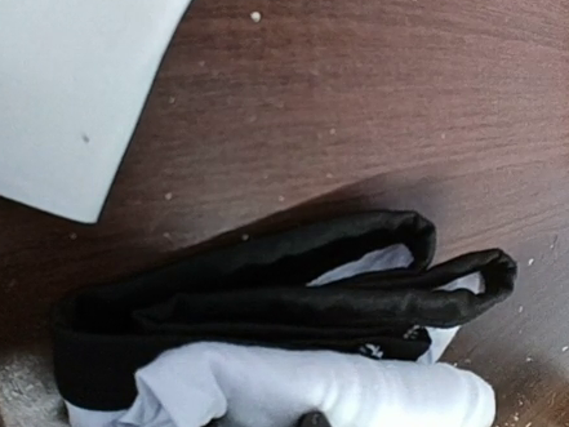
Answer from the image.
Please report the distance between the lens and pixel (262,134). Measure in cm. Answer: Estimated at 10.0cm.
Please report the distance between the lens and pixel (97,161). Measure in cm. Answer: Estimated at 7.5cm.
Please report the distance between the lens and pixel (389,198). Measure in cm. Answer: Estimated at 12.4cm.
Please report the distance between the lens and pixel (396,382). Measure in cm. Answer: Estimated at 9.7cm.
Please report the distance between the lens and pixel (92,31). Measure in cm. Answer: Estimated at 6.8cm.
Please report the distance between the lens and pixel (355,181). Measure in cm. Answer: Estimated at 11.6cm.
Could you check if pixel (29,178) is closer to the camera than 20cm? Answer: yes
